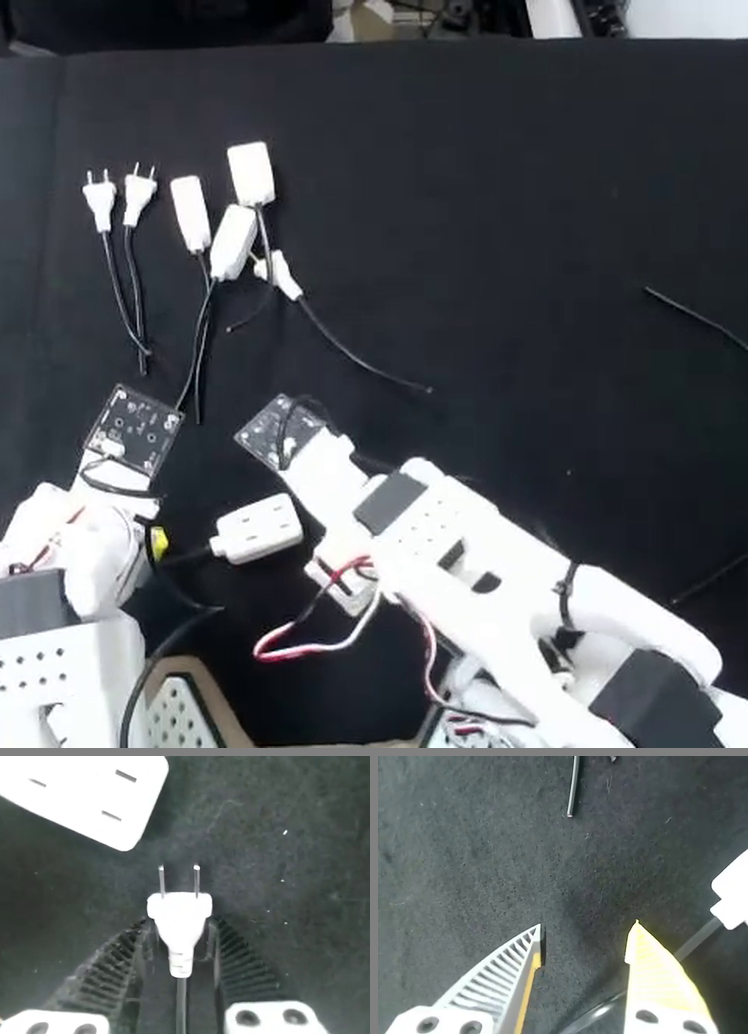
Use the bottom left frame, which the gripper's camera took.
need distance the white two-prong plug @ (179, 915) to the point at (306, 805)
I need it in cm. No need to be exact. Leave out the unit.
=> 6
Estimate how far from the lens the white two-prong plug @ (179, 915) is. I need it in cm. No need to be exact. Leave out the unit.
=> 11
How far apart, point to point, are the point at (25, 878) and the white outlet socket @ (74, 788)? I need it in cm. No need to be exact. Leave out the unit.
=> 5
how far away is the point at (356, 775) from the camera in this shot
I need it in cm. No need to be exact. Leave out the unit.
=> 10
